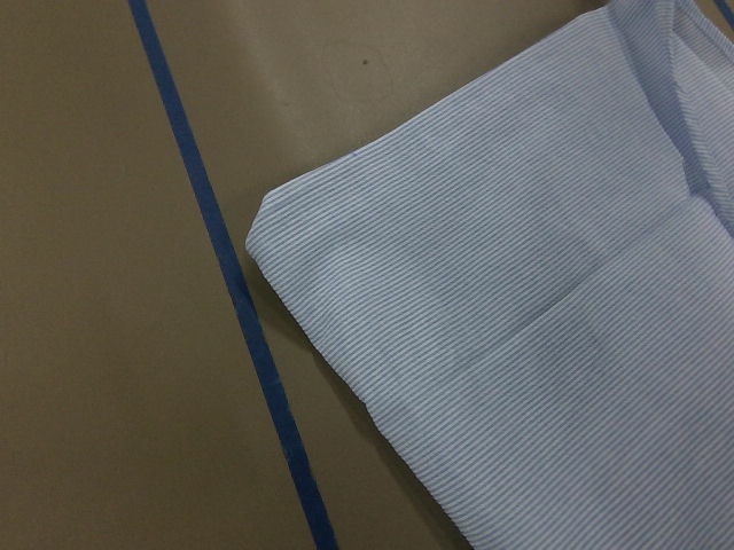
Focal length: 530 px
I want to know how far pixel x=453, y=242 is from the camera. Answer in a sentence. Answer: The distance between the lens and pixel x=453, y=242 is 28.5 cm.
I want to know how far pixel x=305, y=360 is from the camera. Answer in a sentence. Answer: The distance between the lens and pixel x=305, y=360 is 27.1 cm.
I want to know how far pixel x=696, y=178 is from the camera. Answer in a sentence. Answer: The distance between the lens and pixel x=696, y=178 is 33.3 cm.
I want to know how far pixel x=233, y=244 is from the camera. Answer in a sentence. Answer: The distance between the lens and pixel x=233, y=244 is 28.4 cm.
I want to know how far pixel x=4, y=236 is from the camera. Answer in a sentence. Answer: The distance between the lens and pixel x=4, y=236 is 27.0 cm.
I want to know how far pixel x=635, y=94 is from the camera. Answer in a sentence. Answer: The distance between the lens and pixel x=635, y=94 is 34.9 cm.
